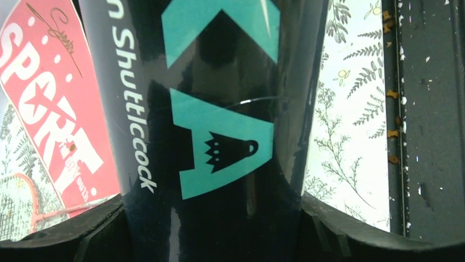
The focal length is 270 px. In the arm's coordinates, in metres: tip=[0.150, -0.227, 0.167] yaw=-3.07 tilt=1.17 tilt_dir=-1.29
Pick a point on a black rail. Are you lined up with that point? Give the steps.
Black rail: pixel (440, 123)
Spot straight below the gripper: (285, 202)
Offset right in the picture ≈ 0.141 m
Offset up in the picture ≈ 0.063 m
Picture right, in the arm's axes = (cos(yaw), sin(yaw)) = (cos(-3.07), sin(-3.07)) = (-0.997, -0.072)
Picture up, in the arm's axes = (-sin(yaw), cos(yaw)) = (0.072, -0.997)
Move = offset right × picture right + offset up × picture up = 0.141 × (-0.997, -0.072) + 0.063 × (0.072, -0.997) = (-0.136, -0.073) m
Goal = tip + move = (0.150, -0.227) + (-0.136, -0.073) = (0.014, -0.300) m
Length of the move = √((-0.136)² + (-0.073)²) = 0.154 m
Lined up (within 0.02 m)? 0.154 ≥ 0.02, so no
